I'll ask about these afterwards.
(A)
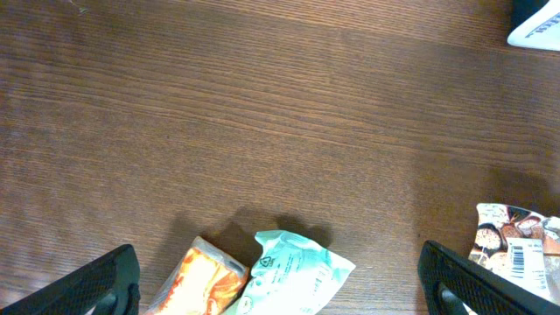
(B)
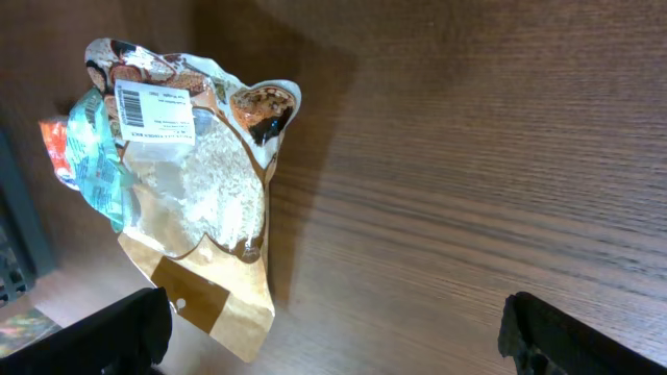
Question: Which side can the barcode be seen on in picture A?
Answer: right

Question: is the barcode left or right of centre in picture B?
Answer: left

